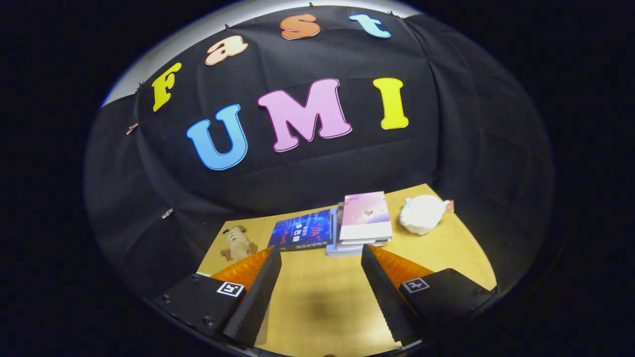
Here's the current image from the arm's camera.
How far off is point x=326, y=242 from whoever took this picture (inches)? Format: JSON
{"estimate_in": 20.0}
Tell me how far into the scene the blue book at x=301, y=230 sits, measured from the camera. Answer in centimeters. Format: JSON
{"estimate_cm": 58.7}
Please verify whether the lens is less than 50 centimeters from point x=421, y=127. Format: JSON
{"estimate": false}
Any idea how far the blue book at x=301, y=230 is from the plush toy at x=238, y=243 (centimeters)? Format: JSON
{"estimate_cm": 28.6}
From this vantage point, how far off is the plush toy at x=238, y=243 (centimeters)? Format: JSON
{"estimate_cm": 57.8}
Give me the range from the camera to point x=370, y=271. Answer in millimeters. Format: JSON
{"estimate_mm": 112}
